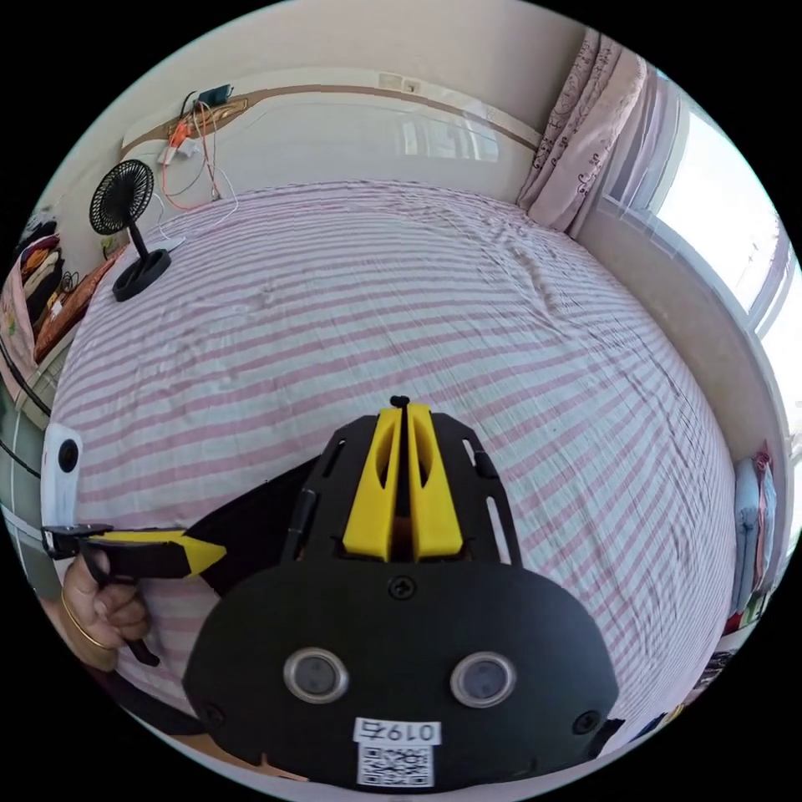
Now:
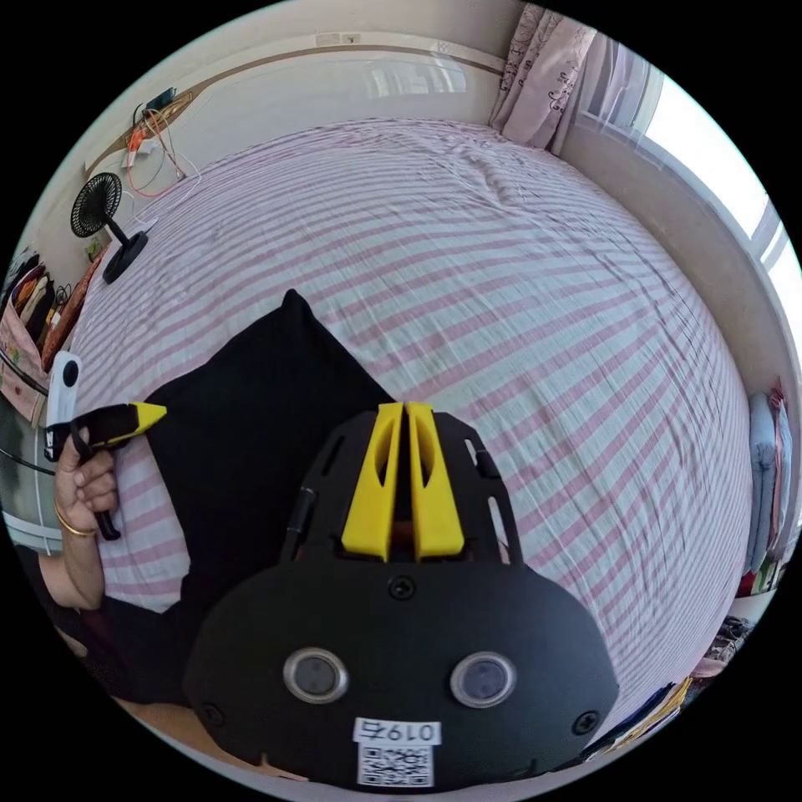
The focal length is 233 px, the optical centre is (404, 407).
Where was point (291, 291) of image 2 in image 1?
hidden
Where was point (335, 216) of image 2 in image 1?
[417, 322]
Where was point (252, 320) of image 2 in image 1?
hidden
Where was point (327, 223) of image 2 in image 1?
[411, 331]
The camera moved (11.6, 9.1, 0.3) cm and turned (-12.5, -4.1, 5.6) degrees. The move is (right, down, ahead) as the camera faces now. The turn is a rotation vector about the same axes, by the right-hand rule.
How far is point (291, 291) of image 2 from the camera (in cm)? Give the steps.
In image 1: hidden, so can't triangulate
Estimated depth: about 20.3 cm
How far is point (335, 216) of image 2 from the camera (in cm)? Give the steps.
In image 1: (417, 322)
Lens distortion: too large to triangulate
Estimated depth: about 24.8 cm
